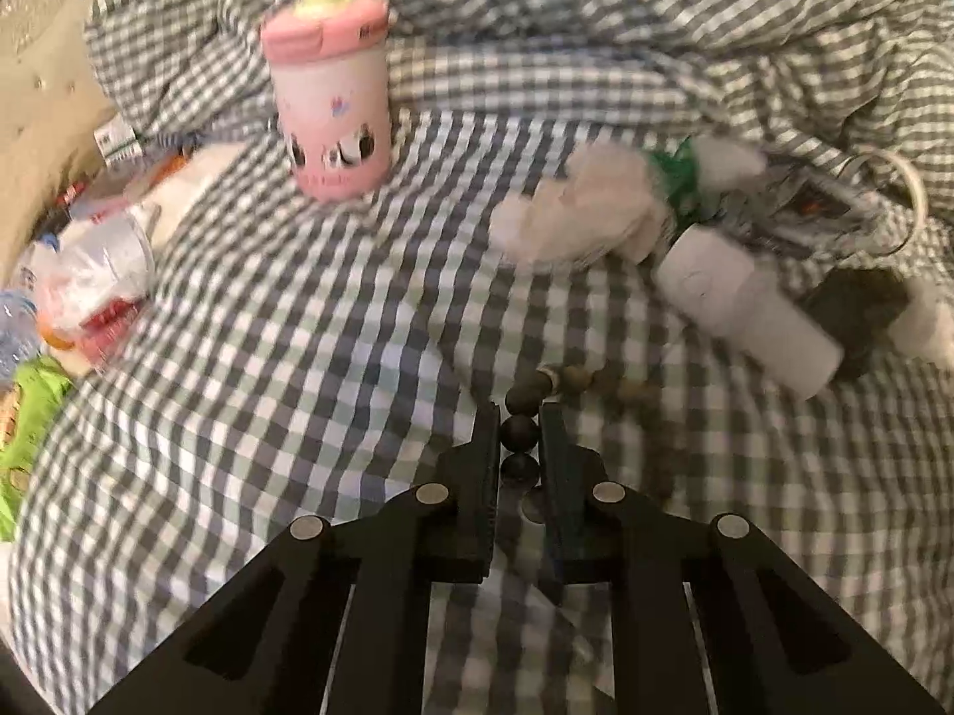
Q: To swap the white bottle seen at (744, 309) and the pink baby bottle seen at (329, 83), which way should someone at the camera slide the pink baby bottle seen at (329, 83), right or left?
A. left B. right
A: B. right
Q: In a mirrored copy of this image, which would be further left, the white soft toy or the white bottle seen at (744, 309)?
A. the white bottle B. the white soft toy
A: A. the white bottle
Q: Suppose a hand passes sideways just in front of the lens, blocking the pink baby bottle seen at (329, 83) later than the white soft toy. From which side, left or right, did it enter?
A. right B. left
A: A. right
